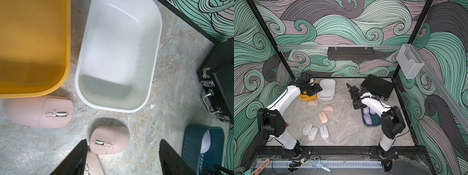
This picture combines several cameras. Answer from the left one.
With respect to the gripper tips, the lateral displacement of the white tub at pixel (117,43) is 1.3 cm left.
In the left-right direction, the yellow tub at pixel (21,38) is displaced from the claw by 18.6 cm left.
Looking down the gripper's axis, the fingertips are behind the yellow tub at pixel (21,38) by 14.4 cm.
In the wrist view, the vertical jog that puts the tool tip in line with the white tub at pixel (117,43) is 5.6 cm up.
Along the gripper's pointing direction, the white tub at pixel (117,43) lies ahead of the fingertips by 22.5 cm.
